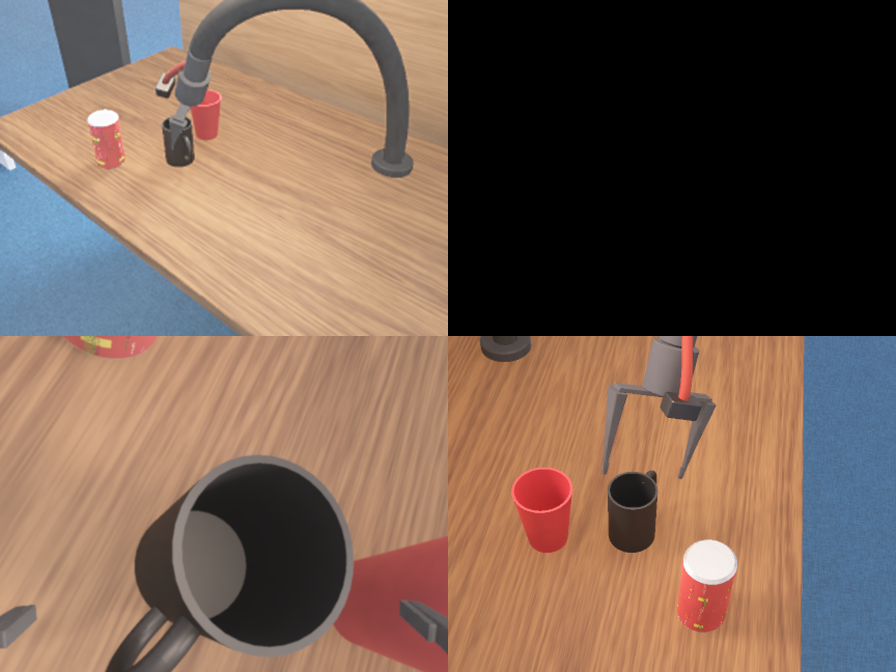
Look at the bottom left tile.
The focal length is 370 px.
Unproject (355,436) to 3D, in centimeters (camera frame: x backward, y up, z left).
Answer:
(-27.6, 5.1, -9.9)

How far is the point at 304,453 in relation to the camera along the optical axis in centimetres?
25.7

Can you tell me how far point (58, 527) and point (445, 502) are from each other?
0.28 meters

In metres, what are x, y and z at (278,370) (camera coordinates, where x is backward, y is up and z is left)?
(-0.263, 0.095, -0.038)

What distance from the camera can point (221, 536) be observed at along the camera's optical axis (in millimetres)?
219

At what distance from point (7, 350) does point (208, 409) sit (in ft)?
0.38

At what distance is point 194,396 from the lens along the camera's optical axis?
0.24 m

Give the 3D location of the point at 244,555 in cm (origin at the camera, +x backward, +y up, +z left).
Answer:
(-22.2, -3.1, -1.2)

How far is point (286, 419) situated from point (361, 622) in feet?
0.46

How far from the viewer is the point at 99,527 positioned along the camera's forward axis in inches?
7.90

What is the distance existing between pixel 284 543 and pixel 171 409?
4.40 inches

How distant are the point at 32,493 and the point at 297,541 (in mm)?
137

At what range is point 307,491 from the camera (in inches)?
5.58

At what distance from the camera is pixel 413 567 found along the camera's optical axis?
17.4 cm

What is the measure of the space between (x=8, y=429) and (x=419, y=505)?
28.1 centimetres

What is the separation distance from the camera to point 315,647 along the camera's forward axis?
230 mm

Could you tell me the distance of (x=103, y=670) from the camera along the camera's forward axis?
18.7cm

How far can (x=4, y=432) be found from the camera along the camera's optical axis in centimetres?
19.4
